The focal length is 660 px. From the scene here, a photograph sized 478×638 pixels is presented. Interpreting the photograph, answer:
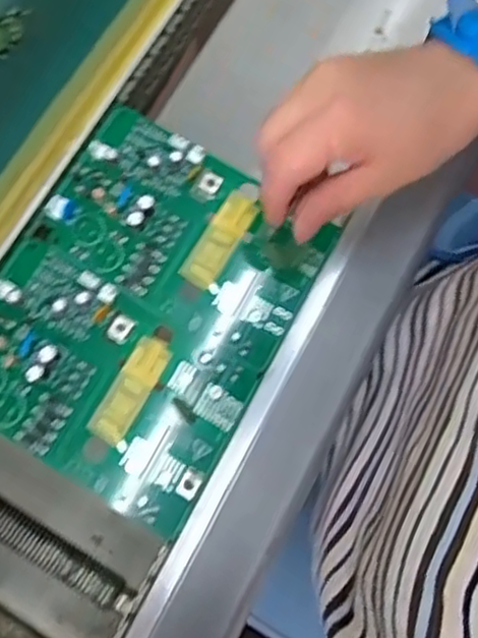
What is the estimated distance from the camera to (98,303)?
385mm

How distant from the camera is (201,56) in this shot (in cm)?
49.9

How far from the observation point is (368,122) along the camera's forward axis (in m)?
0.28

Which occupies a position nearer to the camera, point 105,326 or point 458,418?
point 458,418

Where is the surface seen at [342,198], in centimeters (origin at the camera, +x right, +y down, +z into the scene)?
(4.8, -5.7, 30.6)

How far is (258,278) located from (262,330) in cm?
3.0

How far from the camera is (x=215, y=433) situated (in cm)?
38.5

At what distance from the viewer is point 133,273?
1.277 feet

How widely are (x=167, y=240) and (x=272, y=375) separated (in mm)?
269

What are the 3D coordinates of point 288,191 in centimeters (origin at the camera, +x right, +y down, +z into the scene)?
(2.3, -6.1, 30.5)

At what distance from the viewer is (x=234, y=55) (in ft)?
1.66

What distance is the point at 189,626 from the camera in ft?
1.66

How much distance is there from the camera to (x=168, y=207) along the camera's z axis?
395 millimetres

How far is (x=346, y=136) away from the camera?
0.28 m

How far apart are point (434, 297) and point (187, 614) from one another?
28.3cm

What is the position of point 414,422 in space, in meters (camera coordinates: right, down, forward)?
(0.086, 0.047, 0.345)

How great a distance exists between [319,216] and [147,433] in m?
0.16

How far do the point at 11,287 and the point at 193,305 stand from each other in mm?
104

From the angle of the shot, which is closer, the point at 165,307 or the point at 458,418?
the point at 458,418

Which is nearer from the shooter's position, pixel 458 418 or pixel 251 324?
pixel 458 418

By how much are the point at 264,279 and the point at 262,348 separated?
39mm
